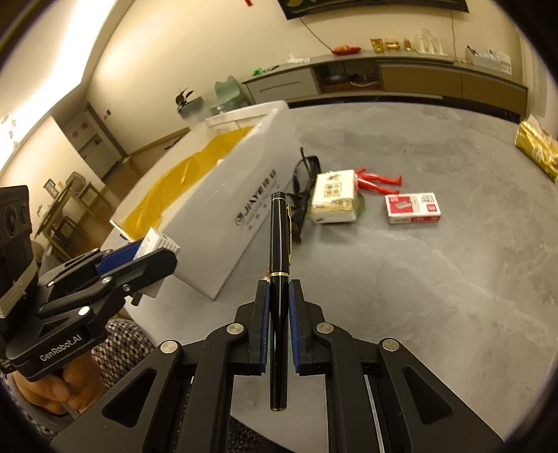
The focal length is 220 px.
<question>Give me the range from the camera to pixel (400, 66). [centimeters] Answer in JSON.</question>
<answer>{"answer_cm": 88.1}</answer>
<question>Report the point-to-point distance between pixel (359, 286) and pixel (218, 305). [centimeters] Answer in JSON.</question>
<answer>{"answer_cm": 17.8}</answer>
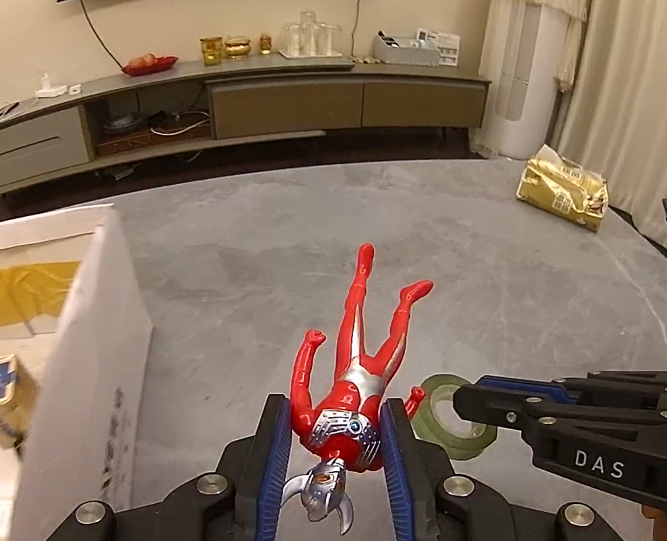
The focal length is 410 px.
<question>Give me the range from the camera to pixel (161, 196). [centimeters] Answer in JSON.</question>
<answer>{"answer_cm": 51.1}</answer>
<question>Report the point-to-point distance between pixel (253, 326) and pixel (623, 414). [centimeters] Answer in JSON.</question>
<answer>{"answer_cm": 27.8}</answer>
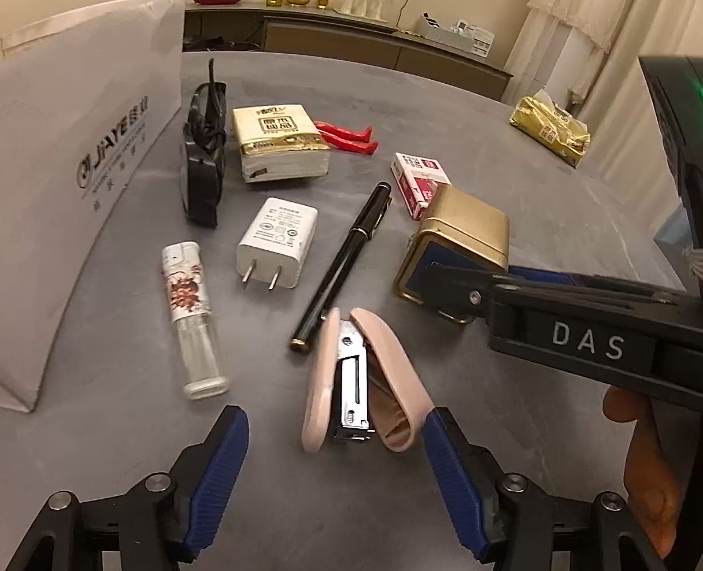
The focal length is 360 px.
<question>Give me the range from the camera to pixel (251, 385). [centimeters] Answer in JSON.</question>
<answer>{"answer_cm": 13.9}</answer>
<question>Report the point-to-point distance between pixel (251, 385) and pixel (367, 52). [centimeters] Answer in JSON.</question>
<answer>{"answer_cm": 157.7}</answer>
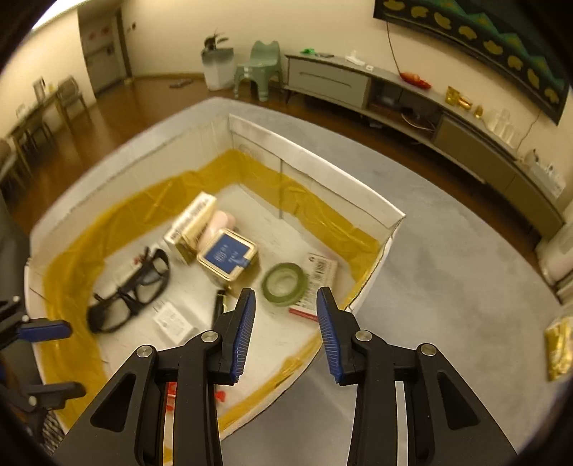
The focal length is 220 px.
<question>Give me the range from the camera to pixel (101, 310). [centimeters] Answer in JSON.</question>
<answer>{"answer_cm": 19.0}</answer>
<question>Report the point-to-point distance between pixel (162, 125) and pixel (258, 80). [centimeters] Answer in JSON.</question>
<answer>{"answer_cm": 138.2}</answer>
